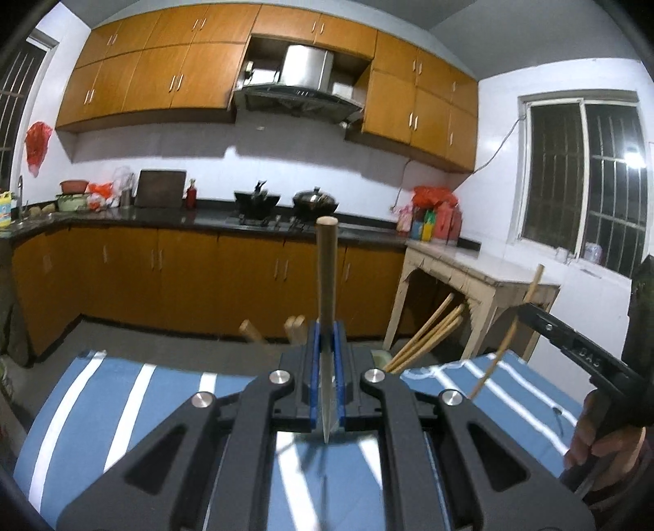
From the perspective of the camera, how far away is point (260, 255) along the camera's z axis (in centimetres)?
141.1

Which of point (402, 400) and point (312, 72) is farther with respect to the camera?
point (312, 72)

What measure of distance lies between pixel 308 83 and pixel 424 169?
1.329 meters

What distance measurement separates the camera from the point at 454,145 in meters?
1.736

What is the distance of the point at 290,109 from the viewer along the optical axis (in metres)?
1.557

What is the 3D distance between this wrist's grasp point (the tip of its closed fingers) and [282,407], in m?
0.065

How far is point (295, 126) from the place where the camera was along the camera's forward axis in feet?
5.736

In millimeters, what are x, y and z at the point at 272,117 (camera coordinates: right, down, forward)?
(-422, -1166, 1678)

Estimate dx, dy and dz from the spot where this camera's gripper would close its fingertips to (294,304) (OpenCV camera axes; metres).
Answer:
(-0.201, 0.205, 1.432)

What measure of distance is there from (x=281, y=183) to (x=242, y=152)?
1.327ft

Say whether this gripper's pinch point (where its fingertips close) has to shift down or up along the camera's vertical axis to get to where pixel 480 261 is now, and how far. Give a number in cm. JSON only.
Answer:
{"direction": "up", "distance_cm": 6.3}

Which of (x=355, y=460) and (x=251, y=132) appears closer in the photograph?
(x=355, y=460)

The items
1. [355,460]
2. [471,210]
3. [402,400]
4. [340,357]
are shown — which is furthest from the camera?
[471,210]

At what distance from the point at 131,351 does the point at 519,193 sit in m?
2.926

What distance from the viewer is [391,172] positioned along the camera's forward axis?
2.058 meters

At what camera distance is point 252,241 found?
1.376 metres

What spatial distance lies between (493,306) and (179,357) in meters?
1.671

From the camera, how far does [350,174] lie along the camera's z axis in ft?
6.474

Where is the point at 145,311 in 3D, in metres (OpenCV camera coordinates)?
(-1.172, 0.289, 1.302)

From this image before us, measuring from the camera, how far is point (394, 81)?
1456 mm

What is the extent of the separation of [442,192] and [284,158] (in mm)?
1410

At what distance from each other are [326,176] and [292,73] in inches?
34.30

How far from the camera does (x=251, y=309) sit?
149.6 centimetres

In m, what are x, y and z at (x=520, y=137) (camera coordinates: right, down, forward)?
(1.528, -1.019, 1.337)

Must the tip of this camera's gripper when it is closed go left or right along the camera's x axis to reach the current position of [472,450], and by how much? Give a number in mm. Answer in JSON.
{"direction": "right", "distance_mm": 38}

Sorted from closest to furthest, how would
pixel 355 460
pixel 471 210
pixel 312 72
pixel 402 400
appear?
pixel 402 400 < pixel 355 460 < pixel 312 72 < pixel 471 210

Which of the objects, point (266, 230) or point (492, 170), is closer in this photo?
point (266, 230)
